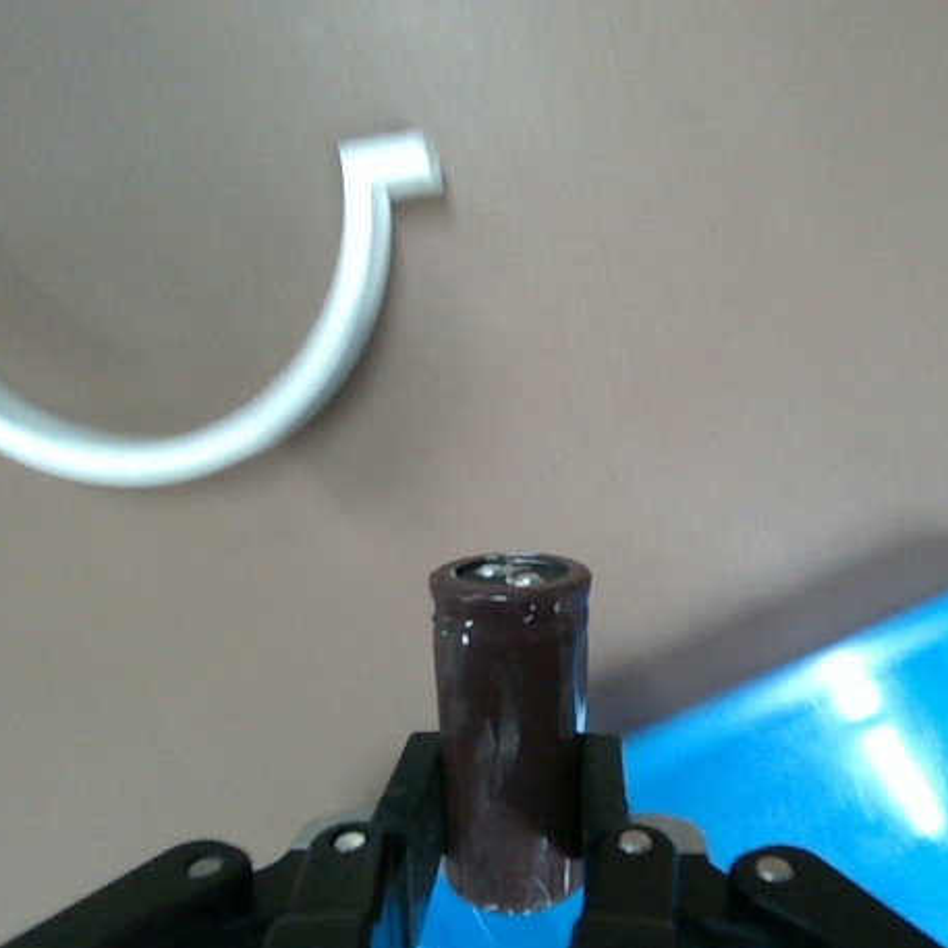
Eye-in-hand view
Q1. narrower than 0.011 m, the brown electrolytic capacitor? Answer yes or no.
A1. No.

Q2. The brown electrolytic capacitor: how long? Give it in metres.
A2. Around 0.066 m.

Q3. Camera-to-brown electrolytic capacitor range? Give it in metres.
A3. Around 0.143 m.

